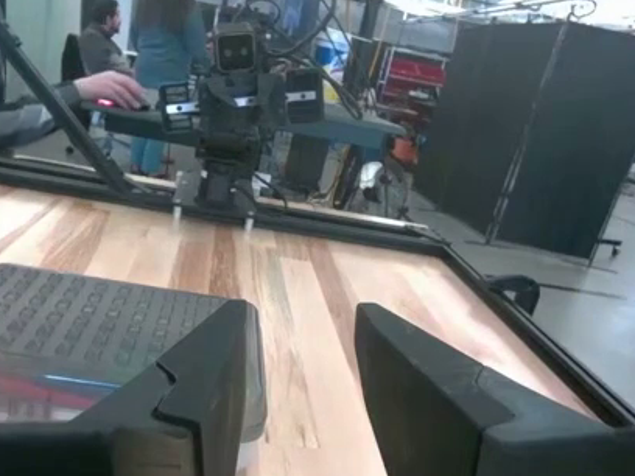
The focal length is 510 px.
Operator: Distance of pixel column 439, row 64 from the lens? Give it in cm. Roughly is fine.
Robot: 476 centimeters
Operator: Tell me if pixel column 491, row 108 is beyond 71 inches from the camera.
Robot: Yes
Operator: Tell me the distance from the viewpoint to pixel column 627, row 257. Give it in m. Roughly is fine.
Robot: 4.51 meters
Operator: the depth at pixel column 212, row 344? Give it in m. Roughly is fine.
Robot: 0.08 meters
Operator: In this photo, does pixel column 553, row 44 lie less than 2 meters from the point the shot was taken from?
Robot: No
